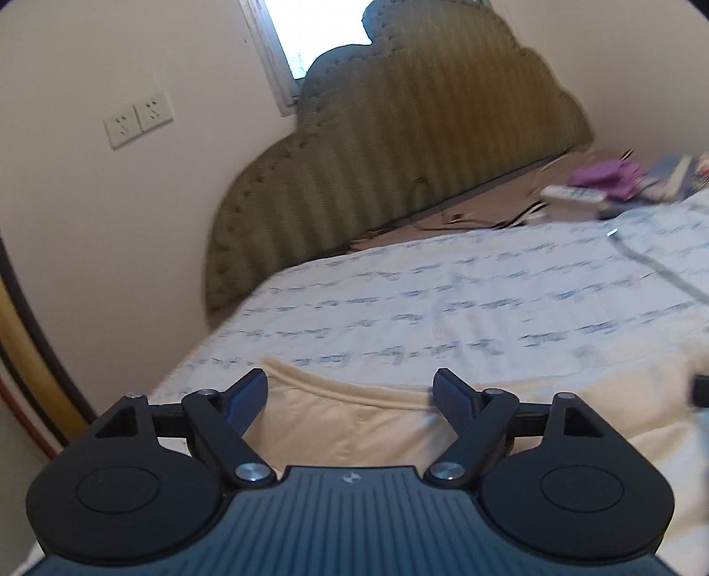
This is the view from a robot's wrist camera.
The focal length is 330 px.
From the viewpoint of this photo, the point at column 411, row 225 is 89.8 cm away.
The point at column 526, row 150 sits 114.8 cm from the camera.
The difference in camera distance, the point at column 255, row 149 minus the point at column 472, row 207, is -15.9 cm.
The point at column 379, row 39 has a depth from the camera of 78.9 cm.
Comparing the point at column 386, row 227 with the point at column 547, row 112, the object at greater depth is the point at column 547, row 112.
